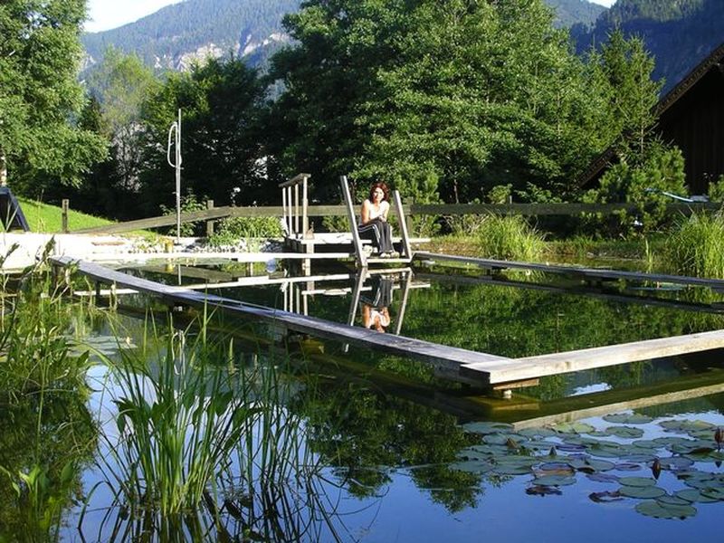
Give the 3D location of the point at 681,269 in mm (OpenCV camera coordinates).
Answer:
(3926, -28, 11844)

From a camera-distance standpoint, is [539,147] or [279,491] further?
[539,147]

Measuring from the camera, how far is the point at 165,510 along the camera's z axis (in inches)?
121

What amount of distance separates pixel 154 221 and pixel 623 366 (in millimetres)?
15044

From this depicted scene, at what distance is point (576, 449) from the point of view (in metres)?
3.88

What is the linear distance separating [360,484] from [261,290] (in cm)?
731

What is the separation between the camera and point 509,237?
1484 centimetres

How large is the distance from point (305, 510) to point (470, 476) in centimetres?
70

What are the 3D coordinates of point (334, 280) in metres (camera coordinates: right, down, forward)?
(-0.36, 0.11, 12.45)

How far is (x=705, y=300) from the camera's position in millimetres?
9711

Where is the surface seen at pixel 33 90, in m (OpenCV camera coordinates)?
(-9.92, -5.45, 29.11)

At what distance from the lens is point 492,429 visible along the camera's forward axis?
4.20 meters

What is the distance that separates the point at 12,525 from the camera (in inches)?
118

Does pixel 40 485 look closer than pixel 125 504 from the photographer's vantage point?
Yes

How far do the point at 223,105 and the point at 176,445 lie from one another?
31691 millimetres

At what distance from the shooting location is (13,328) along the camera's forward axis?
4.98 m

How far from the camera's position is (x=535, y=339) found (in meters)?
6.88

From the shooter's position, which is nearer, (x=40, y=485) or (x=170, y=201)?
(x=40, y=485)

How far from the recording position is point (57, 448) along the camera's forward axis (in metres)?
3.93

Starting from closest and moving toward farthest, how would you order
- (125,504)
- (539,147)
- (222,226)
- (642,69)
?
(125,504), (222,226), (539,147), (642,69)

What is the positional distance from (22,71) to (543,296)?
930 inches

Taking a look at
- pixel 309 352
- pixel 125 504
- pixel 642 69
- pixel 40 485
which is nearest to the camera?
pixel 40 485

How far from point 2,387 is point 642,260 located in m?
12.0
